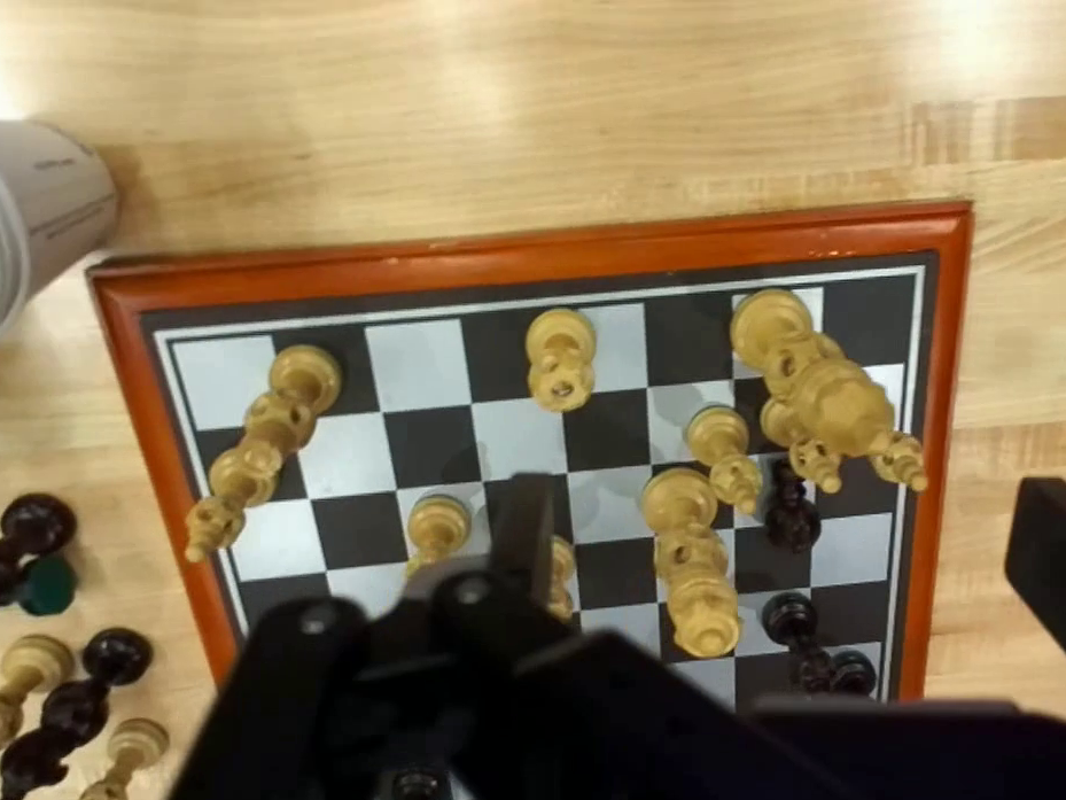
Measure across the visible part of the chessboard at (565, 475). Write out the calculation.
Real size ≈ 37.0 cm
Edges: (160, 505), (943, 449)
Size in the image = √((943 - 160)² + (505 - 449)²) = 785 px
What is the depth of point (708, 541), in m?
0.35
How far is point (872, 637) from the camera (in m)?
0.45
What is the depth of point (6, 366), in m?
0.37
